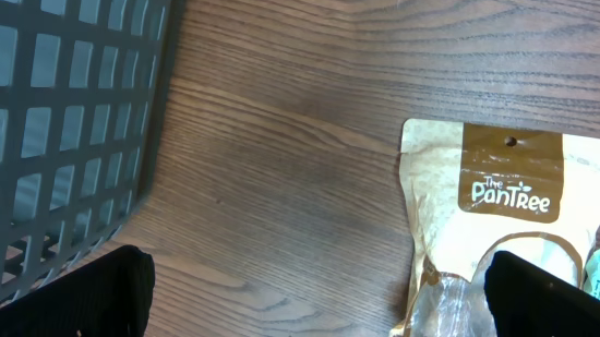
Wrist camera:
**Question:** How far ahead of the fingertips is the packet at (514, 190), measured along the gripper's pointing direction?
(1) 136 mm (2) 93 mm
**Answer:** (1) 136 mm

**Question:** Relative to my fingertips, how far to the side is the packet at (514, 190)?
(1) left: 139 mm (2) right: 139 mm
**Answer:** (2) right: 139 mm

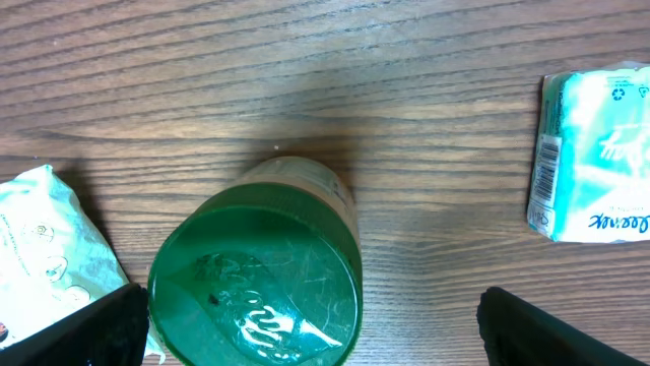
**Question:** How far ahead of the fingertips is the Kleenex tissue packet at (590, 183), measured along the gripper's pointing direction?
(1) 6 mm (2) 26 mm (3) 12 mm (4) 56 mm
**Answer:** (4) 56 mm

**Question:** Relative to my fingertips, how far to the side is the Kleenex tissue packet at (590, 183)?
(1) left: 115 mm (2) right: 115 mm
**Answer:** (2) right: 115 mm

